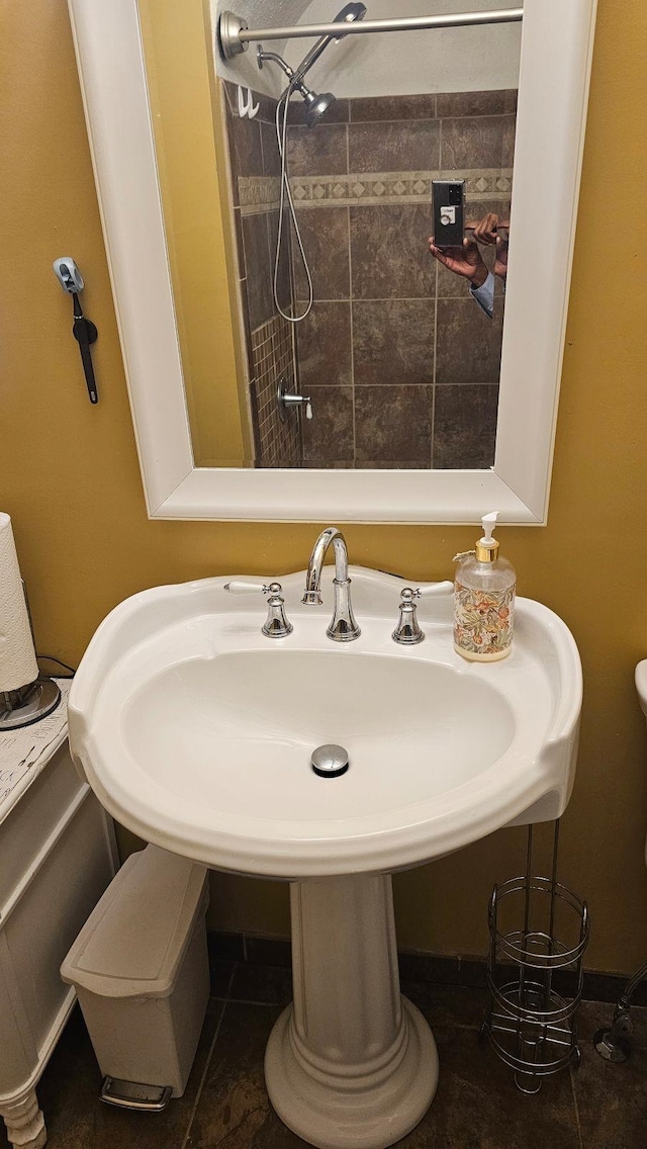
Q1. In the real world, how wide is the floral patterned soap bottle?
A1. 0.08m

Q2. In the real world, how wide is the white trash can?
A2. 0.21m

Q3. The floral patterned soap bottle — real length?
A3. 0.18m

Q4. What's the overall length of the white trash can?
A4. 0.38m

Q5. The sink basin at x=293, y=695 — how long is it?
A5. 0.63m

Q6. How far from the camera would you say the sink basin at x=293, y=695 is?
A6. 1.57m

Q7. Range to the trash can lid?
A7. 1.71m

